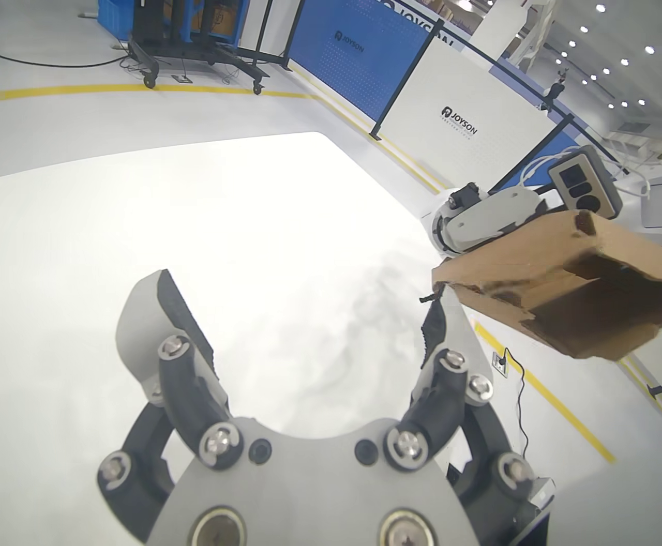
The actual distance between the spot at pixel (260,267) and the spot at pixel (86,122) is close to 5.2 ft.
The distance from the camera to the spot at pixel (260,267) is 1.1 ft.
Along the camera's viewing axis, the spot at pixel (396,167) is 8.5 ft out.
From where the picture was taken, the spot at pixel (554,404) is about 4.7 ft away.
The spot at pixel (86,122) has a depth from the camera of 3.8 ft.
